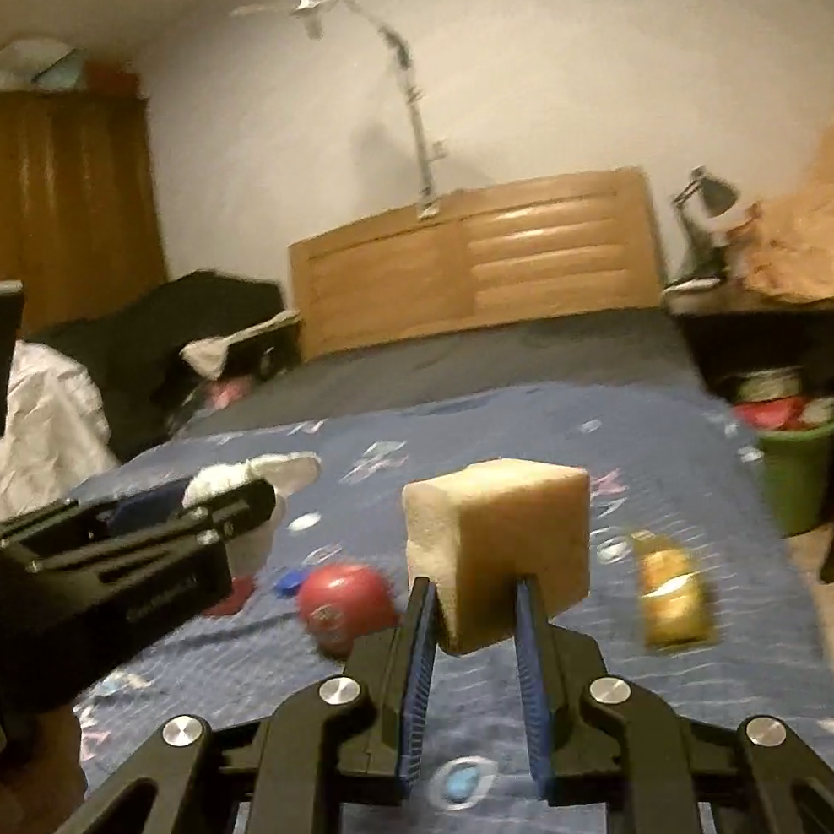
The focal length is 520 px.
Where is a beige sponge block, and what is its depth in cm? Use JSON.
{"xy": [497, 543], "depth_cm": 11.6}
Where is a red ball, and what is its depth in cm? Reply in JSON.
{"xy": [345, 602], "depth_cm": 37.3}
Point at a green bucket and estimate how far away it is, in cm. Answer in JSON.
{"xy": [801, 467], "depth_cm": 110.6}
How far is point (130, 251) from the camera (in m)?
2.042
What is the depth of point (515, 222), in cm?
180.0
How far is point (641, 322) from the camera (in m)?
1.516
